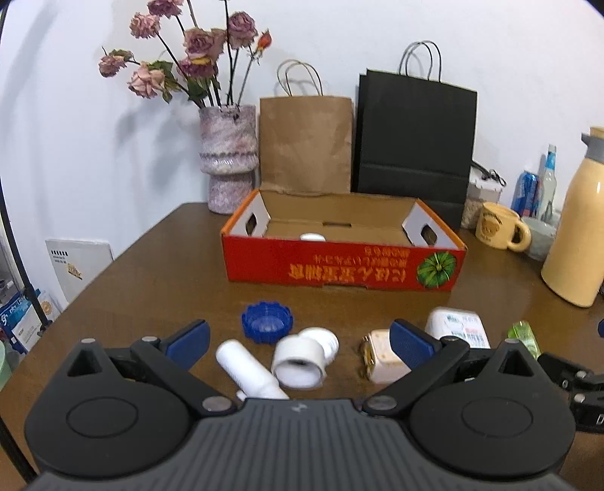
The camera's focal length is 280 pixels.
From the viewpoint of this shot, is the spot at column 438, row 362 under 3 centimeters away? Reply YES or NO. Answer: NO.
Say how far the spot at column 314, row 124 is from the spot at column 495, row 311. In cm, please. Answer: 49.4
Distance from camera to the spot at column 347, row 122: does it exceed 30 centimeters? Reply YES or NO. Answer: YES.
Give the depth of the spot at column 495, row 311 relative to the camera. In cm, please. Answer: 32.5
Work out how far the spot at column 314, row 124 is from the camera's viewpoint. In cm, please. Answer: 56.1
